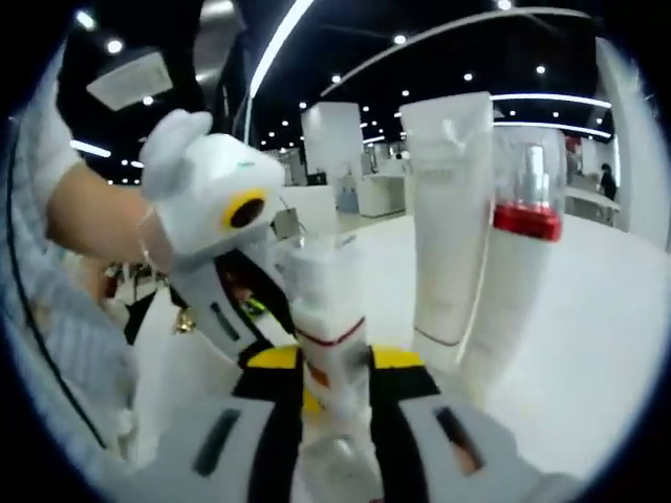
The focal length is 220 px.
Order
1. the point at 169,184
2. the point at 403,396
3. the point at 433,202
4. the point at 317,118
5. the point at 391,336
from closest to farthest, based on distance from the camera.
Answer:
the point at 403,396 → the point at 169,184 → the point at 433,202 → the point at 391,336 → the point at 317,118

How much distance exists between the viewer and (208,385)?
0.488 feet

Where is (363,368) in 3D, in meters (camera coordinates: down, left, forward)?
(0.065, -0.015, 0.108)

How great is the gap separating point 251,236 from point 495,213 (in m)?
0.145

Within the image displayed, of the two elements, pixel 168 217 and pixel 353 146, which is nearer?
pixel 168 217

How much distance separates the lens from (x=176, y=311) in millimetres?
268

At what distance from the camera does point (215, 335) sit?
10.8 cm

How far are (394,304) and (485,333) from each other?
5.91 inches

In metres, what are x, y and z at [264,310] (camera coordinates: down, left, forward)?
(0.077, 0.092, 0.262)

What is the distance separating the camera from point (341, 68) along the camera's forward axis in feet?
8.997

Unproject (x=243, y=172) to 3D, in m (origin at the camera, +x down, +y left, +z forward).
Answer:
(-0.037, 0.044, 0.093)

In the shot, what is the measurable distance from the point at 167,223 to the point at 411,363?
134 millimetres

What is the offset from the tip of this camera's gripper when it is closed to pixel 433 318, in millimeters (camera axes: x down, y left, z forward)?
(-9, -54, 6)

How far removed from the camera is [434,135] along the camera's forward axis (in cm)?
10.0

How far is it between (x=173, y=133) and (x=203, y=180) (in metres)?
0.035

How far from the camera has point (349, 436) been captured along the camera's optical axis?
0.106 metres

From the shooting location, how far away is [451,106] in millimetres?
86

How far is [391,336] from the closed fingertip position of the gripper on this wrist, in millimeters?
84

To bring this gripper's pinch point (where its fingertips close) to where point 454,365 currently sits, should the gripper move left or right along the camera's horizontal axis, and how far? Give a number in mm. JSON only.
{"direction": "right", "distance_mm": 71}

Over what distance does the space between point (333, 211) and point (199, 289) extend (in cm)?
206.8

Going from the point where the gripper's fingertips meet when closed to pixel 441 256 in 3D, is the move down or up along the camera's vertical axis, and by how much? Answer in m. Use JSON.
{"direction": "up", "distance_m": 0.052}

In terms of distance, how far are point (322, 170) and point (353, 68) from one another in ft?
7.417

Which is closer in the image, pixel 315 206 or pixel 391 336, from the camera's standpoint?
pixel 391 336

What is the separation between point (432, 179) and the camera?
0.109m

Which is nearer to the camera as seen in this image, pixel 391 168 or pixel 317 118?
pixel 391 168

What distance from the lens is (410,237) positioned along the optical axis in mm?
453

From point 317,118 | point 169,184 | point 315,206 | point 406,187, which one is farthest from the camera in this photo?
point 317,118
